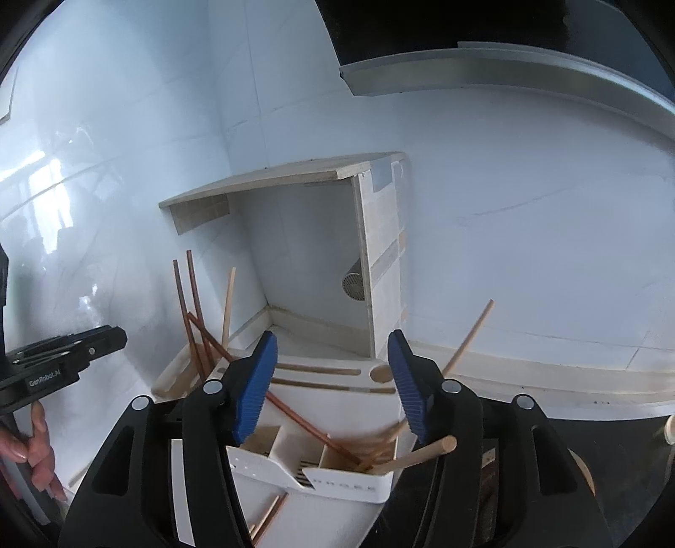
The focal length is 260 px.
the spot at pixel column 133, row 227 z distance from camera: 27.4 centimetres
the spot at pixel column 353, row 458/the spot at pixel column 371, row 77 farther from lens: the spot at pixel column 353, row 458
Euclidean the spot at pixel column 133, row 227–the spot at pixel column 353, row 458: 39.0 centimetres
